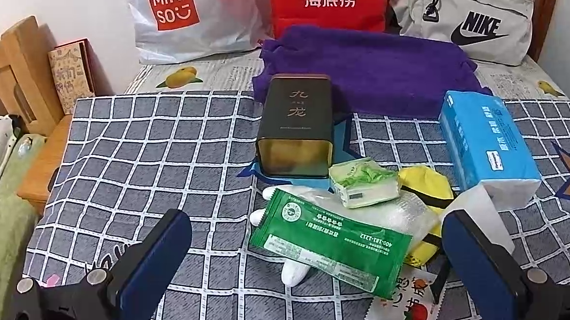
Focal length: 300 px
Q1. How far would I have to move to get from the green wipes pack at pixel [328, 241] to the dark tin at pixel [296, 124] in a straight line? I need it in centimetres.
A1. Roughly 12.6 centimetres.

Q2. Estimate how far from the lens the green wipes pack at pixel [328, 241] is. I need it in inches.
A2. Roughly 9.1 inches.

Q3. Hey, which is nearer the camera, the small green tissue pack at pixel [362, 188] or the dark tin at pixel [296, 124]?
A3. The small green tissue pack.

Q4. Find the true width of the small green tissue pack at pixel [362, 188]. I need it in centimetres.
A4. Roughly 5.9 centimetres.

